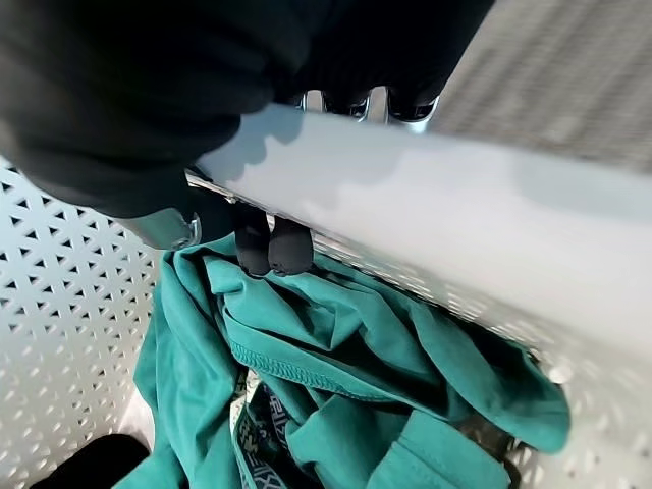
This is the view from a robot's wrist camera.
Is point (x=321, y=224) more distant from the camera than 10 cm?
no
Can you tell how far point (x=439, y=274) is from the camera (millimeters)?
68 mm.
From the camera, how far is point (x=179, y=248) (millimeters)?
About 98 mm from the camera.
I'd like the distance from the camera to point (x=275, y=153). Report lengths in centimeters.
Looks like 7.6 cm.
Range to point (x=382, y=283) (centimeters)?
15.8 cm from the camera.
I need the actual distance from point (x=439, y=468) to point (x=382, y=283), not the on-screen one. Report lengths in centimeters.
approx 8.4 cm
